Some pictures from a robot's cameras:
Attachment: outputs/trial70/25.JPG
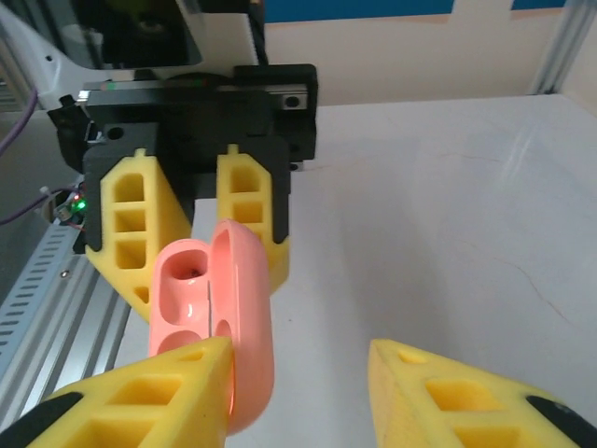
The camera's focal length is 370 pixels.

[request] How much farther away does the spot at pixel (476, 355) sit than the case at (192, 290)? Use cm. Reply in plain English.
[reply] The spot at pixel (476, 355) sits deeper in the scene than the case at (192, 290), by 19.9 cm.
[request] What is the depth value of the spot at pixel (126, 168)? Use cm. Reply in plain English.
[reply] From the lens, the spot at pixel (126, 168) is about 12.9 cm away.
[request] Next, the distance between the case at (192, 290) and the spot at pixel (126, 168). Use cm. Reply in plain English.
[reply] Straight-line distance, the case at (192, 290) to the spot at pixel (126, 168): 5.0 cm.
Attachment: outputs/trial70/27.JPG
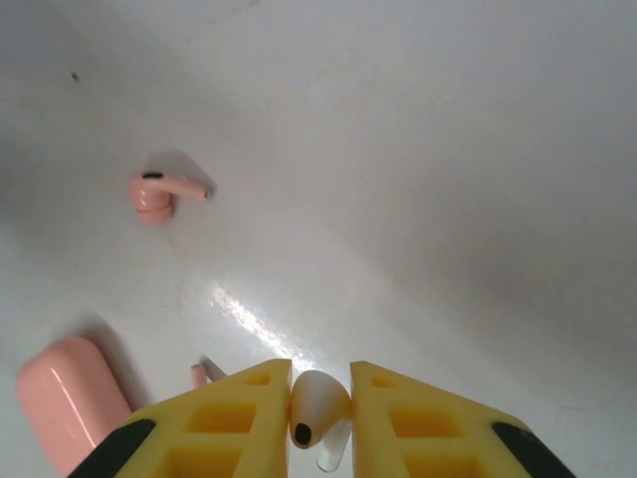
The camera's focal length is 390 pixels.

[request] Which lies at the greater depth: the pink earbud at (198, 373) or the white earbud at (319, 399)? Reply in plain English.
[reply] In this photo, of the pink earbud at (198, 373) and the white earbud at (319, 399), the more distant one is the pink earbud.
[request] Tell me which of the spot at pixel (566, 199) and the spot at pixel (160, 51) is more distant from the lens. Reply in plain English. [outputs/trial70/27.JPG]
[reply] Comparing the spot at pixel (566, 199) with the spot at pixel (160, 51), the object at greater depth is the spot at pixel (160, 51).
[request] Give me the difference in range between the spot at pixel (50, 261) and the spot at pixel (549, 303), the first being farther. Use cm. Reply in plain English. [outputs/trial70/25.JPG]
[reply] The extra depth of the spot at pixel (50, 261) over the spot at pixel (549, 303) is 5.6 cm.
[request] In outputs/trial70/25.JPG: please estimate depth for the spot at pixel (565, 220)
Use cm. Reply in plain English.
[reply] In camera coordinates, the spot at pixel (565, 220) has a depth of 43.9 cm.
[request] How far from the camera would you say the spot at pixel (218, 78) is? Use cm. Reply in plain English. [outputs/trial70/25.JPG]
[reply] Relative to the camera, the spot at pixel (218, 78) sits at a depth of 14.6 cm.
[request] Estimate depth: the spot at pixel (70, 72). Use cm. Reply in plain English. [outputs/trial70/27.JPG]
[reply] The range from the camera to the spot at pixel (70, 72) is 16.7 cm.
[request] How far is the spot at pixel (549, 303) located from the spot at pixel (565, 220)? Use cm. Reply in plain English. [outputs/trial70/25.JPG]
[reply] The direct distance between the spot at pixel (549, 303) and the spot at pixel (565, 220) works out to 14.0 cm.
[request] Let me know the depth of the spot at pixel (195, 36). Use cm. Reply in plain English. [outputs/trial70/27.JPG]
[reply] The camera is separated from the spot at pixel (195, 36) by 14.7 cm.
